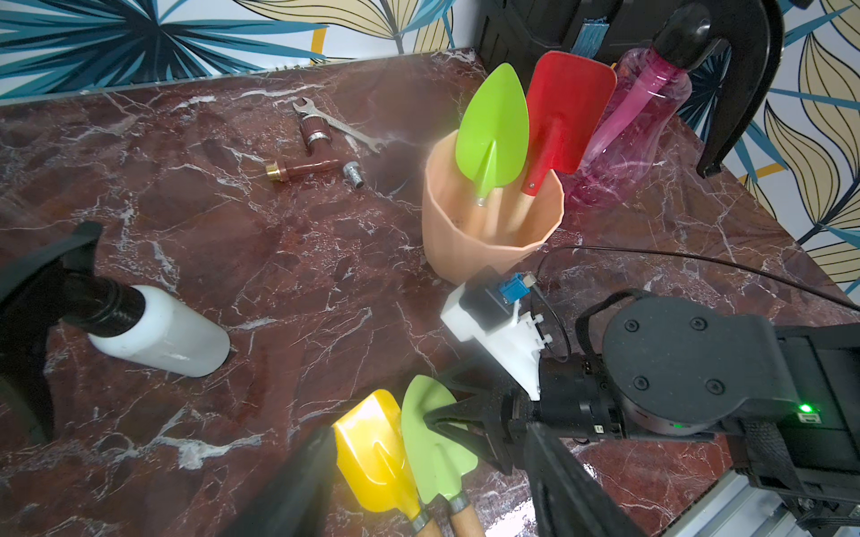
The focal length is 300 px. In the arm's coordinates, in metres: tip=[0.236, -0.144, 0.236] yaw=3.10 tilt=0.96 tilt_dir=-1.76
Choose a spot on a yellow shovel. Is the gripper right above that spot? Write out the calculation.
Yellow shovel: pixel (371, 452)
Spot straight below the gripper: (385, 435)
Offset right in the picture ≈ -0.010 m
Offset up in the picture ≈ -0.012 m
Picture right, in the arm's axes = (cos(yaw), sin(yaw)) = (cos(3.10), sin(3.10)) = (-0.999, 0.042)
Picture up, in the arm's axes = (-sin(yaw), cos(yaw)) = (-0.042, -0.999)
Move = offset right * picture right + offset up * picture up = -0.010 * (-0.999, 0.042) + (-0.012) * (-0.042, -0.999) = (0.010, 0.012) m
New position = tip + move = (0.236, -0.144) + (0.010, 0.012) = (0.246, -0.132) m
Length of the move = sqrt(0.010^2 + 0.012^2) = 0.016 m
Lined up (within 0.02 m)? 0.016 < 0.02, so yes
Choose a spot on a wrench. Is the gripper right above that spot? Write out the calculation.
Wrench: pixel (336, 124)
Spot straight below the gripper: (385, 435)
Offset right in the picture ≈ -0.093 m
Offset up in the picture ≈ 0.376 m
Picture right, in the arm's axes = (cos(yaw), sin(yaw)) = (cos(3.10), sin(3.10)) = (-0.999, 0.042)
Picture up, in the arm's axes = (-sin(yaw), cos(yaw)) = (-0.042, -0.999)
Move = offset right * picture right + offset up * picture up = -0.093 * (-0.999, 0.042) + 0.376 * (-0.042, -0.999) = (0.077, -0.380) m
New position = tip + move = (0.236, -0.144) + (0.077, -0.380) = (0.313, -0.524) m
Length of the move = sqrt(0.077^2 + (-0.380)^2) = 0.388 m
Lined up (within 0.02 m)? 0.388 >= 0.02, so no
